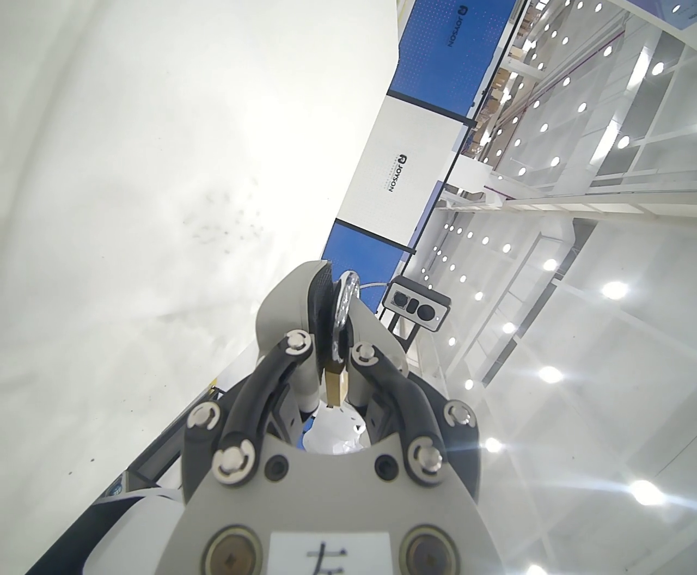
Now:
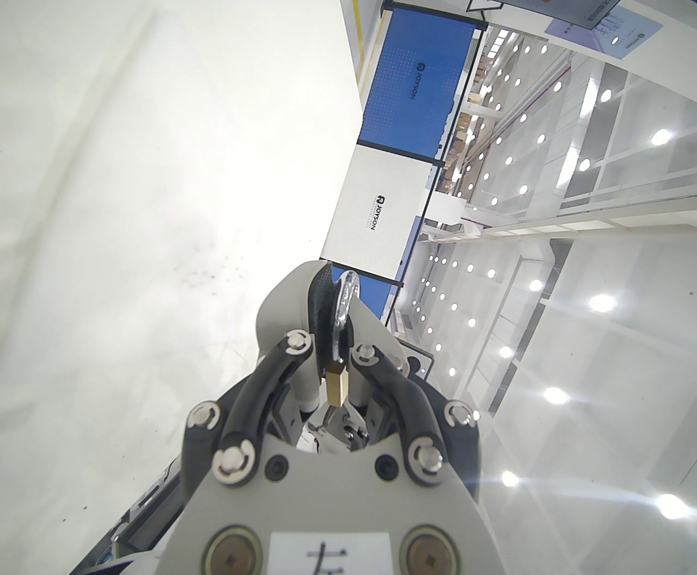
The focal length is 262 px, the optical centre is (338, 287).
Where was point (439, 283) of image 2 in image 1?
[451, 253]
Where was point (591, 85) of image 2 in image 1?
[643, 54]
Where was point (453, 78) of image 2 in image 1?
[497, 27]
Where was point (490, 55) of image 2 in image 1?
[538, 7]
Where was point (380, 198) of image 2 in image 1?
[402, 157]
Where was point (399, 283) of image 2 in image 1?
[412, 250]
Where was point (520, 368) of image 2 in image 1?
[520, 344]
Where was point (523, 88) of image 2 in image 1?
[570, 48]
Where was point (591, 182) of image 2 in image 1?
[627, 162]
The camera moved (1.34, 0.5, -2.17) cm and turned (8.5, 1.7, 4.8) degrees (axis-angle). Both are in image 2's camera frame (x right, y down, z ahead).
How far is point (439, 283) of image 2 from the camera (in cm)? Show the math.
In image 1: (451, 253)
Lens distortion: small
Without the rotation = (451, 253) rotated by (-8.5, -1.7, -4.8) degrees = (439, 283)
Parallax in x = 439 - 439 = 0 px, too small to triangulate
Depth ≈ 1155.6 cm
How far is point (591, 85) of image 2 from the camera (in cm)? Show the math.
In image 1: (643, 54)
Lens distortion: too large to triangulate
Depth ≈ 605.9 cm
